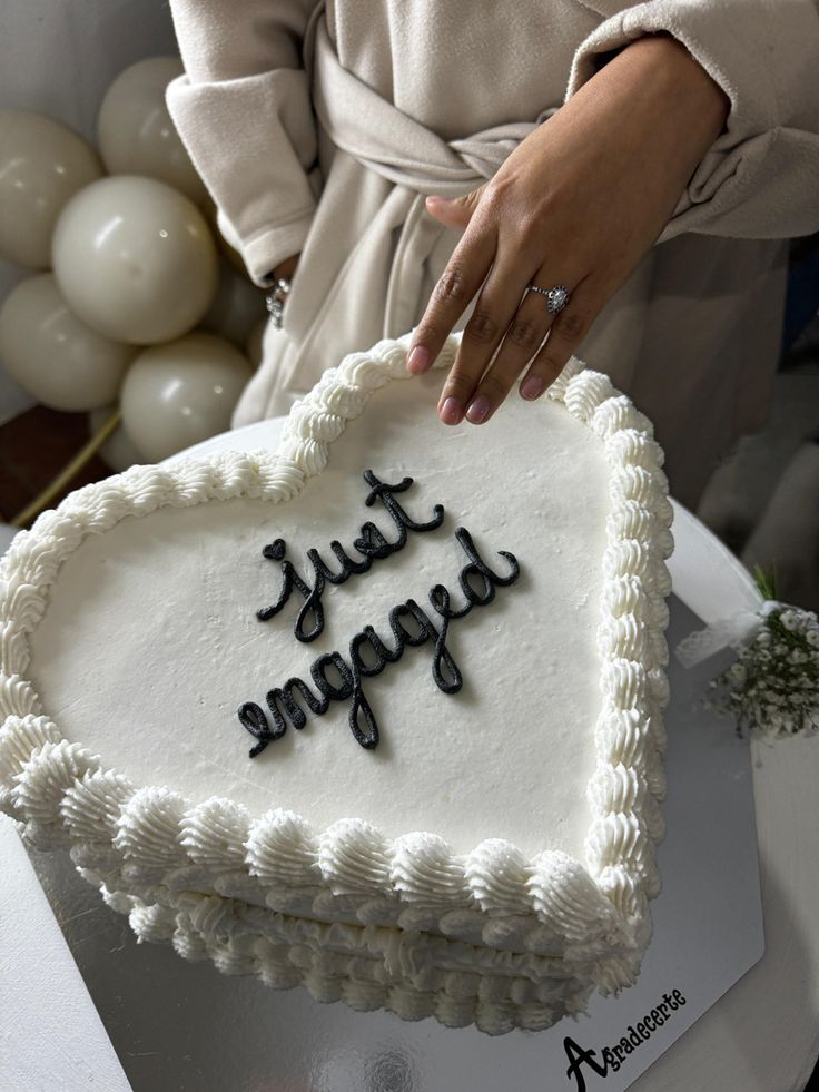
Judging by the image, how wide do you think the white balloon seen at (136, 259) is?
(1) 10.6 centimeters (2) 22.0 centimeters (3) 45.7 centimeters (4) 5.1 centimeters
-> 2
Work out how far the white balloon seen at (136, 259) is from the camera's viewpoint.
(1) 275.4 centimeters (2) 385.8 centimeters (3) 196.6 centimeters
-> 3
